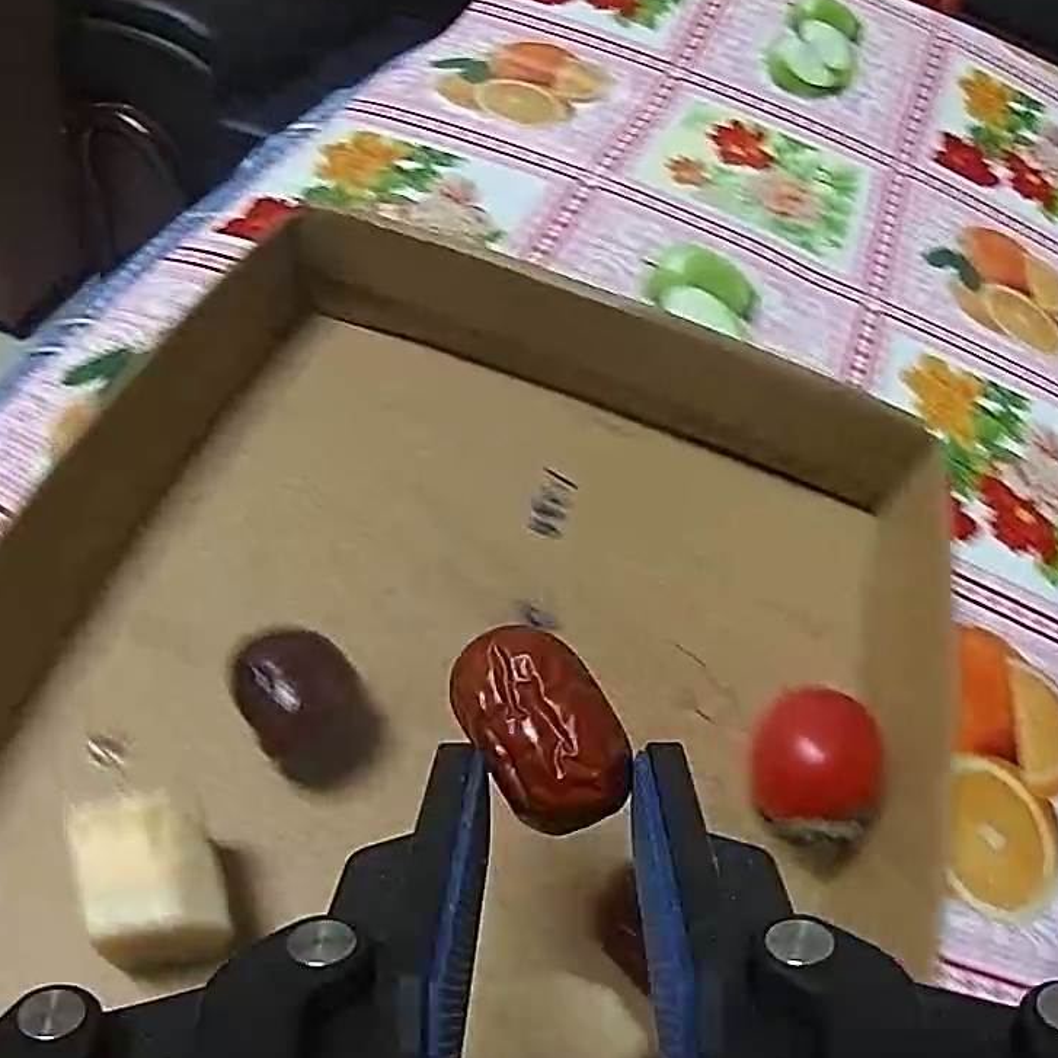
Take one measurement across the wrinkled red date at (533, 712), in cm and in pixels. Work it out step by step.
True span: about 3.0 cm
Edge pixels: (485, 634), (599, 818)
Apparent span = sqrt((599 - 485)^2 + (818 - 634)^2) = 216 px
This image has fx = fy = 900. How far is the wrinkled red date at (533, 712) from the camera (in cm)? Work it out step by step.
Distance = focal length * true span / apparent span = 900 * 3.0 / 216 = 12.5 cm
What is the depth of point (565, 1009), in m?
0.14
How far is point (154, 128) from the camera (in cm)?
108.4
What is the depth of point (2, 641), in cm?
17.2
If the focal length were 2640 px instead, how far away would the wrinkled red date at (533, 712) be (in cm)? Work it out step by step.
Distance = focal length * true span / apparent span = 2640 * 3.0 / 216 = 36.7 cm
